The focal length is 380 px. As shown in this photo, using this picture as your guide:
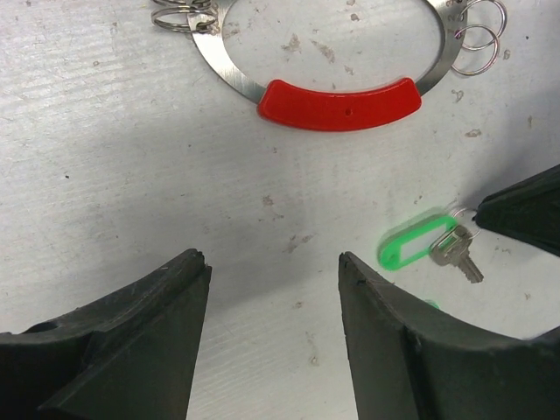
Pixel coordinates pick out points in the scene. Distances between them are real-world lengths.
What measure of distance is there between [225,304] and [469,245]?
0.481 feet

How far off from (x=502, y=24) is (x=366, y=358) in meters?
0.193

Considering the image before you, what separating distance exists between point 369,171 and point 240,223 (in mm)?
69

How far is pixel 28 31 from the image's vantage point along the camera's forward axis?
0.131 m

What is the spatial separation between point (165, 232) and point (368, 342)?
10.1cm

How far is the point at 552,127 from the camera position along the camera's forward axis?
8.82 inches

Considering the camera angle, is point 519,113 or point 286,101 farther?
point 519,113

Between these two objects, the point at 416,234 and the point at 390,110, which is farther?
the point at 416,234

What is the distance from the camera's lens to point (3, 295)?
145 millimetres

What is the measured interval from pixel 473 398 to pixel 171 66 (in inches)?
5.72

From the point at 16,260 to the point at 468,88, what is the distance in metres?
0.223

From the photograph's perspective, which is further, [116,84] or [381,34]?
[381,34]

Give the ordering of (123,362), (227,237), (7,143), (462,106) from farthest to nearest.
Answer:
(462,106)
(227,237)
(7,143)
(123,362)

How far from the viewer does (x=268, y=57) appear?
0.523 feet

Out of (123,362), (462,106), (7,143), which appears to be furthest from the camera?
(462,106)

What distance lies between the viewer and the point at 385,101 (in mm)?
178

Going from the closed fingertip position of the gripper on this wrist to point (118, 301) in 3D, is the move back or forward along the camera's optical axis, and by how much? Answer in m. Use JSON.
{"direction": "back", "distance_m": 0.058}

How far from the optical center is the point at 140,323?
82mm

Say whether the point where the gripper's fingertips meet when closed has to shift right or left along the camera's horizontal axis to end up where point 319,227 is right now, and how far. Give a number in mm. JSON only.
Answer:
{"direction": "right", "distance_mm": 23}

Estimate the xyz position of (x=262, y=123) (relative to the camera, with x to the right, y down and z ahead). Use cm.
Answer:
(-0.8, -3.7, 16.5)

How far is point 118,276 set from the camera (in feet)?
0.519

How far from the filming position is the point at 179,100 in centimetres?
15.2

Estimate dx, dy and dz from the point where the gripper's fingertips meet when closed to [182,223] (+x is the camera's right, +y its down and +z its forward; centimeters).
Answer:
(-3.8, -1.3, 1.3)

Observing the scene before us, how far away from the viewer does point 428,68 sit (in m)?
0.187

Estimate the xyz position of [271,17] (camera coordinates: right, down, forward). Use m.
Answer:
(-0.003, -0.079, 0.157)

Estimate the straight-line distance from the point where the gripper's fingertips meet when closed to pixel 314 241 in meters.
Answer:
0.042

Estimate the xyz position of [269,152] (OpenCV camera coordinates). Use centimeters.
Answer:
(-0.5, -2.5, 16.9)
